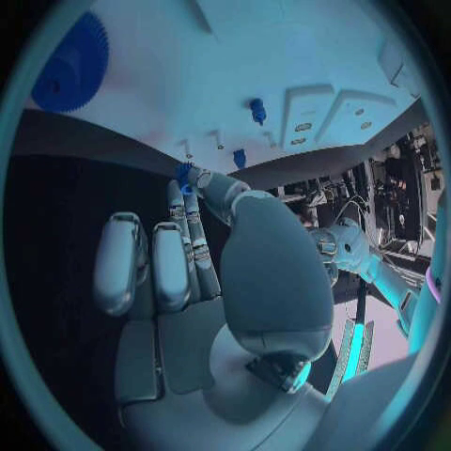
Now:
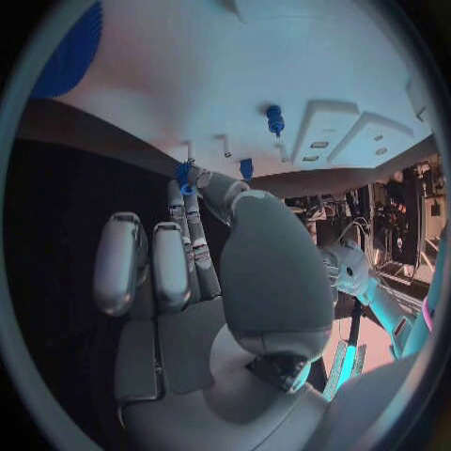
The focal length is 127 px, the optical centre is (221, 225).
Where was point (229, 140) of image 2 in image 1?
[221, 134]
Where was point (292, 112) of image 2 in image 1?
[273, 101]
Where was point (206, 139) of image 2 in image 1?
[199, 136]
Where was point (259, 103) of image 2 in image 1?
[243, 99]
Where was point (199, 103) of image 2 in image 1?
[191, 106]
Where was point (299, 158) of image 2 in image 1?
[287, 142]
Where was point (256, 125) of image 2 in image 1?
[242, 117]
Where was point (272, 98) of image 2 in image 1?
[253, 92]
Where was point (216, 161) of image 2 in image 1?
[211, 154]
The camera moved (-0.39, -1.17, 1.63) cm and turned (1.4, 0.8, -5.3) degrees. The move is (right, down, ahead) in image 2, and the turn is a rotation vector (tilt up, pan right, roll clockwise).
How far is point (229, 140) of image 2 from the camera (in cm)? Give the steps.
In image 1: (221, 134)
Lens distortion: too large to triangulate
Depth by eye ≈ 13.2 cm
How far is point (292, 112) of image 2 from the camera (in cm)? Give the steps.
In image 1: (273, 101)
Lens distortion: too large to triangulate
Depth by eye ≈ 8.6 cm
